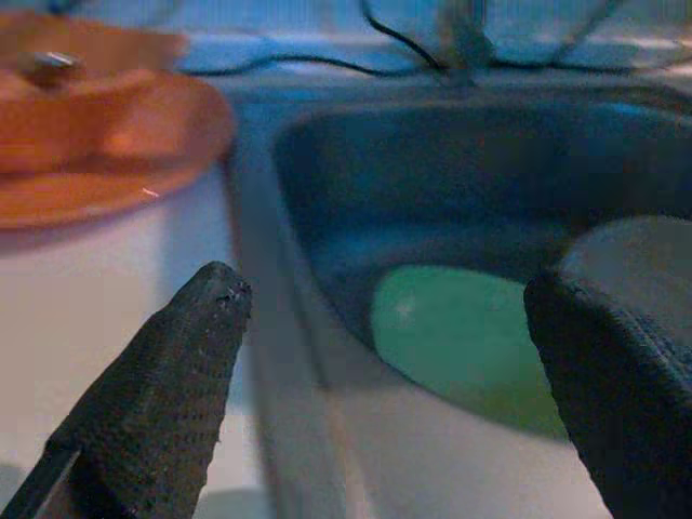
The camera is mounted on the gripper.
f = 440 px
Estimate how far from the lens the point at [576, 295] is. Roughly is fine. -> 3 inches.
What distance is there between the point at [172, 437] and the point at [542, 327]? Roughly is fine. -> 3 inches.
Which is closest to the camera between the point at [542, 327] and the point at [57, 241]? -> The point at [542, 327].
